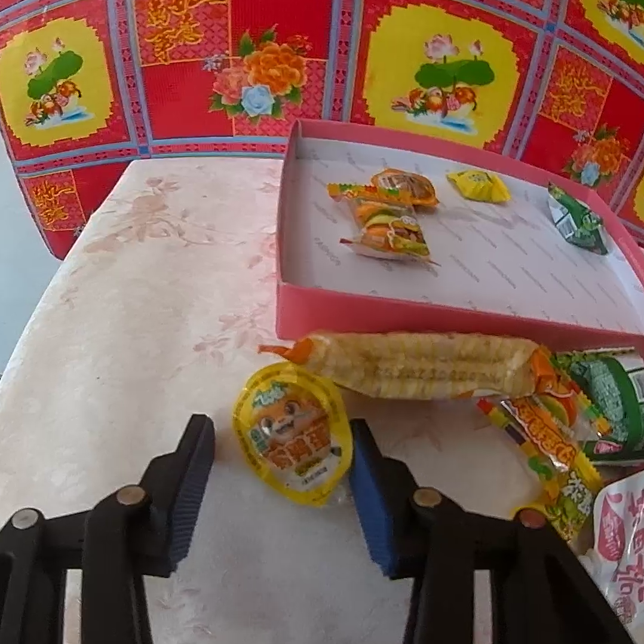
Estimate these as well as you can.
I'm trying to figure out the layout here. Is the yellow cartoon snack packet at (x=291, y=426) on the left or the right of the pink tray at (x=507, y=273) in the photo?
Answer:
Left
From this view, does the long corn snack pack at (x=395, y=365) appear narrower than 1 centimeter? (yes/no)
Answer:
No
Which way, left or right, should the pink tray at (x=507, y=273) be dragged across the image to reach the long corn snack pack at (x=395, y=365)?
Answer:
Left
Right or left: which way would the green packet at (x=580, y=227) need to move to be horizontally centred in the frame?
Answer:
Left
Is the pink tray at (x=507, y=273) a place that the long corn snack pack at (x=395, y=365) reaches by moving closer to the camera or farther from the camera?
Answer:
Farther
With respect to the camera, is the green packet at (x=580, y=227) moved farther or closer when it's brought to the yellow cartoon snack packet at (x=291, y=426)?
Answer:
Closer
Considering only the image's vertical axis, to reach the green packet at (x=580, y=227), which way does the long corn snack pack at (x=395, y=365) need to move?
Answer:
Up
